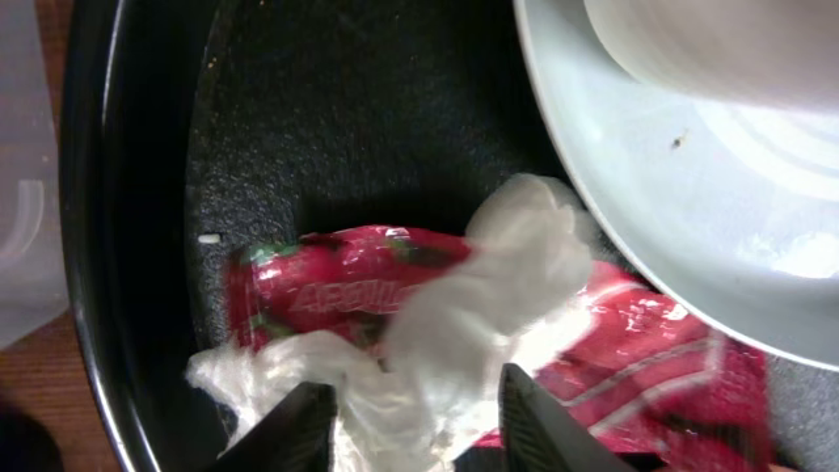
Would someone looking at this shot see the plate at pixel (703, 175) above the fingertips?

yes

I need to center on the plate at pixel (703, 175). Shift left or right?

right

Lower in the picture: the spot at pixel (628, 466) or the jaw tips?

the spot at pixel (628, 466)

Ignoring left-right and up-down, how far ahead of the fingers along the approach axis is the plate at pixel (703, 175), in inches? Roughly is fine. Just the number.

1

